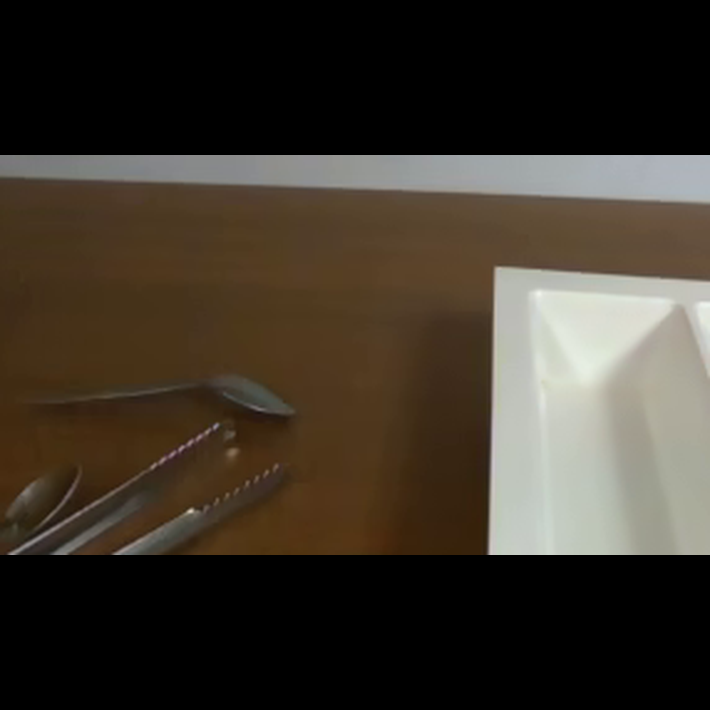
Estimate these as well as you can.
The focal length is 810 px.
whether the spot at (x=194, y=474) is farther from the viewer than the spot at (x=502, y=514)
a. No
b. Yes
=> b
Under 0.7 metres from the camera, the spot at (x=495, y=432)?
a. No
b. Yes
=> b
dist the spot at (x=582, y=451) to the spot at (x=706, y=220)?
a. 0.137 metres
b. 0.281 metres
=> b
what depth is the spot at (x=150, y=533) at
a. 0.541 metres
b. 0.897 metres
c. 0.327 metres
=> c
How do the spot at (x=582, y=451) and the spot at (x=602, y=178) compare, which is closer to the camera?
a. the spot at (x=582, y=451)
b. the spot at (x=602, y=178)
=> a
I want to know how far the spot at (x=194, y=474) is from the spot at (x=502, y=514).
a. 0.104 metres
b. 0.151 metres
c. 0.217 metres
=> b
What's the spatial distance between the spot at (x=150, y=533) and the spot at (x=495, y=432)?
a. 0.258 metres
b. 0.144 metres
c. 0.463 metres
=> b
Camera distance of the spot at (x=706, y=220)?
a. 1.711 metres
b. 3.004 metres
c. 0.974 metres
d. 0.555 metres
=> d
